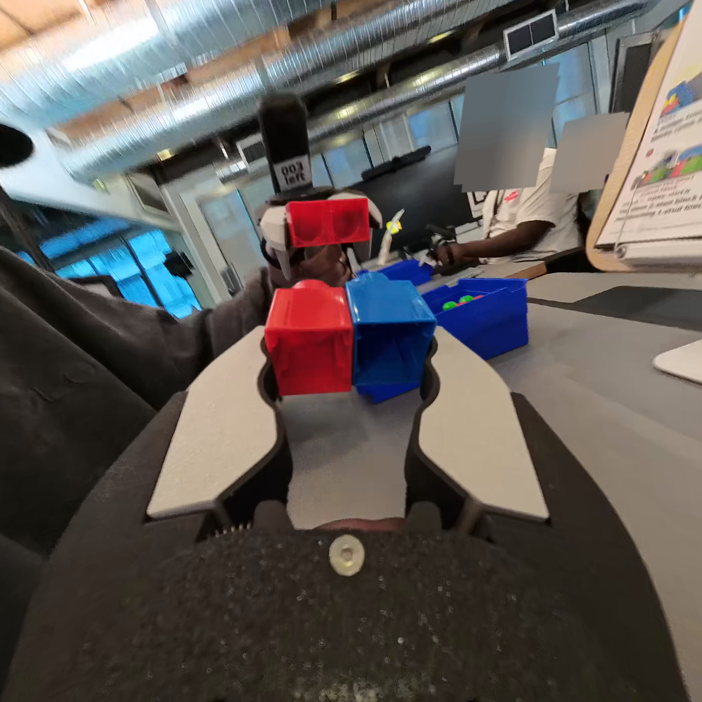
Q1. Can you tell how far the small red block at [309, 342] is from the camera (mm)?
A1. 110 millimeters

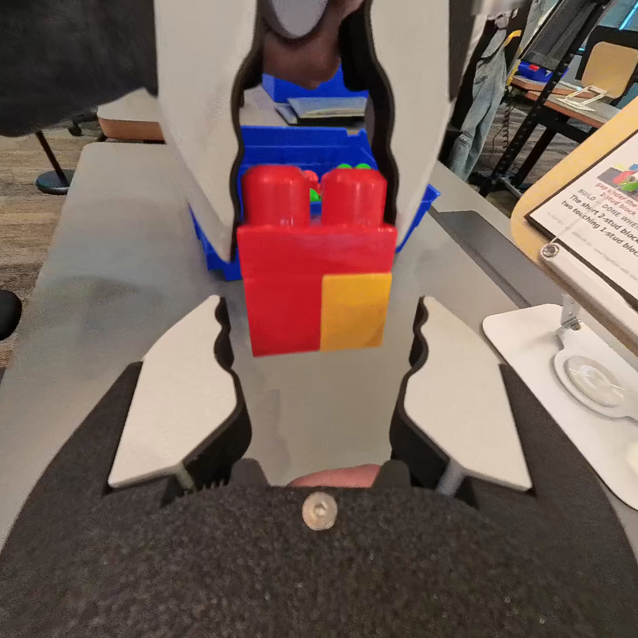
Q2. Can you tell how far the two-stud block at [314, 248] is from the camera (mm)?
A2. 110 millimeters

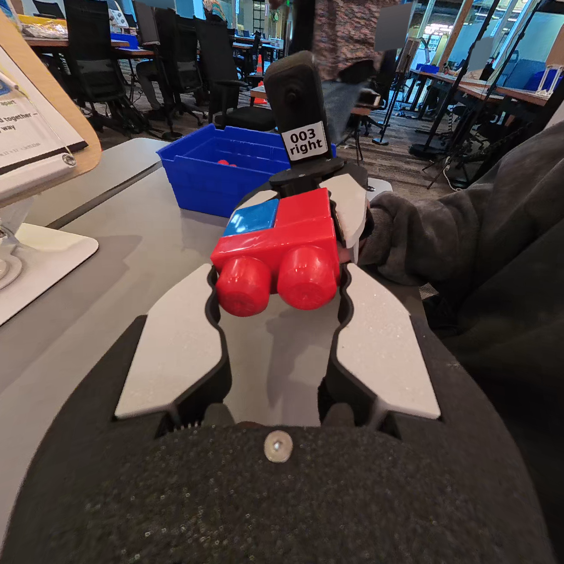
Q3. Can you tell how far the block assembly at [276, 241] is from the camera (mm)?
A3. 116 millimeters

